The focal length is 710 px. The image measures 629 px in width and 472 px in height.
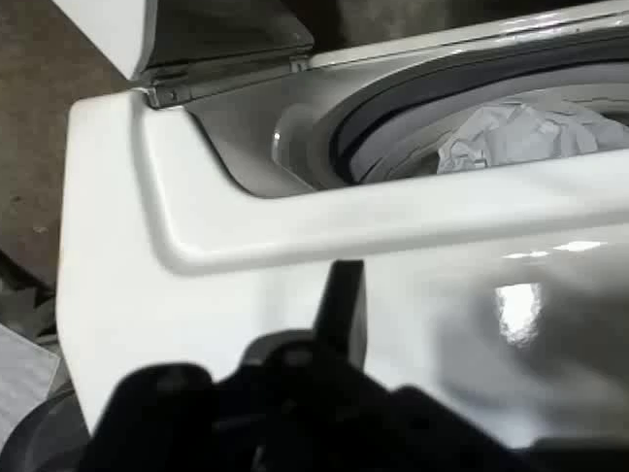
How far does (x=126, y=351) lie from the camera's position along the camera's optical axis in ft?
1.77

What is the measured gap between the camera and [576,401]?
0.45 meters

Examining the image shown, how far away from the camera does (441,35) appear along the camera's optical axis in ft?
3.10

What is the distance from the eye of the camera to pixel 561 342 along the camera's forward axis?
43.8 cm

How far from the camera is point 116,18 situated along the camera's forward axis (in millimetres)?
531

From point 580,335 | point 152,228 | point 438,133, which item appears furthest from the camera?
point 438,133

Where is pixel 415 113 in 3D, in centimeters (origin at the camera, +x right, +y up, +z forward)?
(13.9, 16.8, 95.9)

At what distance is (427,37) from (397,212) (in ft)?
1.78

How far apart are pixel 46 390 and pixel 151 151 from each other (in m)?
0.91

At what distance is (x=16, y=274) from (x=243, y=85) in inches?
53.04

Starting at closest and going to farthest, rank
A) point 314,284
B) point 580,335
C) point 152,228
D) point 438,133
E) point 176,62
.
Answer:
point 580,335
point 314,284
point 152,228
point 176,62
point 438,133

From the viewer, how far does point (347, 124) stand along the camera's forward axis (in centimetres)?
89.5

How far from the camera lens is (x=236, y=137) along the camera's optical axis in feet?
2.07

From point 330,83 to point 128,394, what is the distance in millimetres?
857

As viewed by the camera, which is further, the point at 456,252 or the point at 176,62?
the point at 176,62

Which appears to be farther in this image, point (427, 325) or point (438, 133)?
point (438, 133)

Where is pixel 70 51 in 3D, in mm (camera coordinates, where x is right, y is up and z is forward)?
(-536, 414, 1680)

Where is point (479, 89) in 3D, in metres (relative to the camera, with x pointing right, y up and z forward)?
(0.224, 0.199, 0.943)

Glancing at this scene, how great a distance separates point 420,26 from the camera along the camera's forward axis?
4.561ft

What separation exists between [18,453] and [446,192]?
108.9 centimetres

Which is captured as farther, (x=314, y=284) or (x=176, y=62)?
(x=176, y=62)

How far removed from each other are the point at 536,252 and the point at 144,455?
1.211ft

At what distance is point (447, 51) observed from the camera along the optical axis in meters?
0.92
